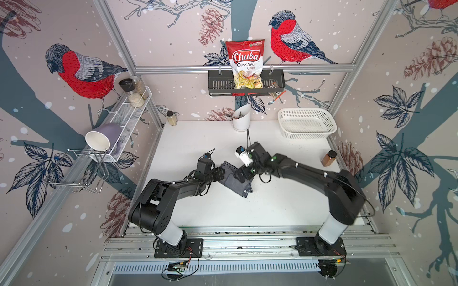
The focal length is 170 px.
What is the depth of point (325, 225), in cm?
61.4
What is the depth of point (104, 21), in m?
0.757
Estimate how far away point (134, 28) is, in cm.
80.6
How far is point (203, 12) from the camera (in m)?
0.782
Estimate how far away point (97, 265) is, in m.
0.717
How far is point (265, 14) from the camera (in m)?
0.792
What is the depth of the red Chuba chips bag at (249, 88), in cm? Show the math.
Real size ≈ 13.7 cm
Edge pixels: (236, 88), (262, 88)
Apparent size = 262 - 236 = 26 px
Depth = focal length · real size / apparent size = 170 · 13.7 / 26 = 89.6 cm
